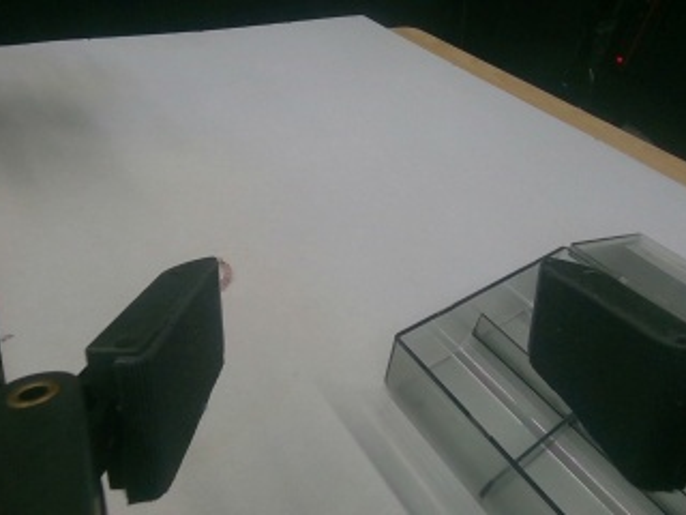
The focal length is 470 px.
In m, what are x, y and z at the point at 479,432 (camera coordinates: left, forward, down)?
(-0.048, 0.166, 0.062)

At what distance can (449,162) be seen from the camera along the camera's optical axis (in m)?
0.397

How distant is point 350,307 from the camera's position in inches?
10.26

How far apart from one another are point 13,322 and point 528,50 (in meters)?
1.948

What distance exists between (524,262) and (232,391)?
0.203m

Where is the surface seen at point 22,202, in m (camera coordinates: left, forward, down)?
(0.208, 0.293, -0.036)

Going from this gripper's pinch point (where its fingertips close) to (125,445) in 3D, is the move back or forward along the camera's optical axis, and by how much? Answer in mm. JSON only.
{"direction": "back", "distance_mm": 48}

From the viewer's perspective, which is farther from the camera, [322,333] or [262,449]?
[322,333]

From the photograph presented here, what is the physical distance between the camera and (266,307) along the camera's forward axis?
0.830ft

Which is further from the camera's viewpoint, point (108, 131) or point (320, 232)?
point (108, 131)

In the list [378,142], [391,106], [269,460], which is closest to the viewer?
[269,460]

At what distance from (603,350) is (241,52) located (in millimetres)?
540

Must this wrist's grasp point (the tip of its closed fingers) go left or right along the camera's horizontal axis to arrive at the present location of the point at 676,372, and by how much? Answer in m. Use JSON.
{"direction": "right", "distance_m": 0.043}

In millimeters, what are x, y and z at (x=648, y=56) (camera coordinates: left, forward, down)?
(-1159, 1800, -762)

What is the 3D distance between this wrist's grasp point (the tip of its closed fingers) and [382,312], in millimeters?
152

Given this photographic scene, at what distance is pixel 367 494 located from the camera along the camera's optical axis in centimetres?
18.7

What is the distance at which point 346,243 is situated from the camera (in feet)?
0.990

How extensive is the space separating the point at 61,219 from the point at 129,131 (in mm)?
118

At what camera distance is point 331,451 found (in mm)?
199

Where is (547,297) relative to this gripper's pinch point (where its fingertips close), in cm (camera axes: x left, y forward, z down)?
(-3.7, -1.7, 0.2)

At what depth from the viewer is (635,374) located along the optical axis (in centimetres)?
7.5

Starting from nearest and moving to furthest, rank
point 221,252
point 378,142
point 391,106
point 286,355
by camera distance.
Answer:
point 286,355 → point 221,252 → point 378,142 → point 391,106

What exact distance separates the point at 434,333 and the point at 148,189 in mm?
221

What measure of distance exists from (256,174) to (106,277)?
137 mm

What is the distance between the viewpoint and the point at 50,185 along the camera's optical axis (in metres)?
0.310

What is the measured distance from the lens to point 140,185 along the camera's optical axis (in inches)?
12.63
